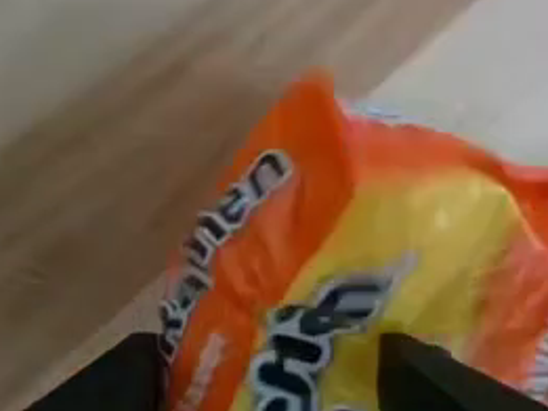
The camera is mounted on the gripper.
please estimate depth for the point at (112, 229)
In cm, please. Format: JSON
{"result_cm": 10.6}

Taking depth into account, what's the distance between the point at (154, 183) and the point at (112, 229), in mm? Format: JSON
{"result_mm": 10}

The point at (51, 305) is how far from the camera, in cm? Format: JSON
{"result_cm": 10.5}

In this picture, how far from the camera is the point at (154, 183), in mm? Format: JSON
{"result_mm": 107}

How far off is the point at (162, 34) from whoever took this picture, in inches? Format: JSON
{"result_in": 3.9}

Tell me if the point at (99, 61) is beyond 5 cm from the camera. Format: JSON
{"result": true}

